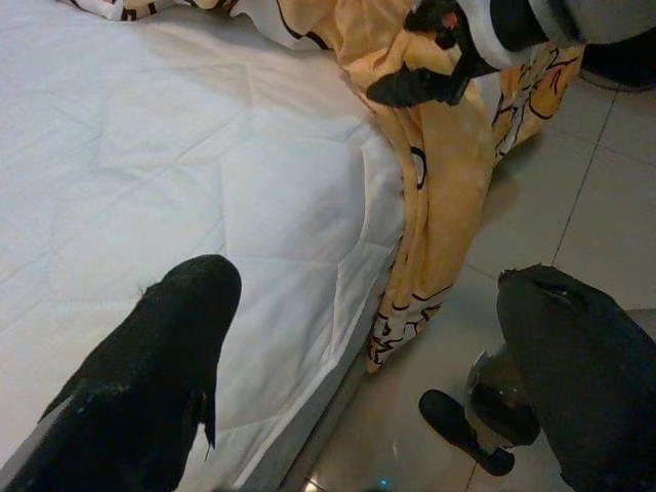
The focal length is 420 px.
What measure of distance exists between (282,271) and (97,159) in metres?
0.17

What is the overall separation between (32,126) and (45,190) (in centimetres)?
7.3

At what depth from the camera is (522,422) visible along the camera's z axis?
498mm

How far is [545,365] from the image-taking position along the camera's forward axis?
0.08 metres

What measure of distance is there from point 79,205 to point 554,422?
0.32 m

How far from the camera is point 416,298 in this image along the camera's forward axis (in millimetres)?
543

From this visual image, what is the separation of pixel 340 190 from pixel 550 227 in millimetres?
832

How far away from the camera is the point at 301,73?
14.77 inches

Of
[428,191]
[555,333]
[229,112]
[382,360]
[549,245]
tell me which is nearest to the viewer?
[555,333]

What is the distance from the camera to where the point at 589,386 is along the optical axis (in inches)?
2.71

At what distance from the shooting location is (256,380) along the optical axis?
0.29 m

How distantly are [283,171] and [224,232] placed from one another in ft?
0.22

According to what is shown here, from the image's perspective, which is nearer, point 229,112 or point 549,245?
point 229,112

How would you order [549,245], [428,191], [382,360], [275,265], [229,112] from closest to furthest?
[275,265] → [229,112] → [428,191] → [382,360] → [549,245]

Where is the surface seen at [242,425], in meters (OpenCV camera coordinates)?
(-0.060, 0.119, 0.282)

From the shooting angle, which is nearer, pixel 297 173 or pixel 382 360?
pixel 297 173

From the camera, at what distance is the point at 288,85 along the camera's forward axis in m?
0.37

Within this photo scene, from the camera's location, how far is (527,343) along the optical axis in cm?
8.6

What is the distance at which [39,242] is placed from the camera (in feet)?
0.94

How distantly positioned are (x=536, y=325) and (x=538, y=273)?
0.044 feet

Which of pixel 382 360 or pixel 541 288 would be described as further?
pixel 382 360

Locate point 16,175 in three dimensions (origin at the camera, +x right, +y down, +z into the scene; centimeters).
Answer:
(-23.8, -5.6, 31.6)

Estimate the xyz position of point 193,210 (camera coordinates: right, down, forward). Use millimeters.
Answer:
(-101, -28, 304)
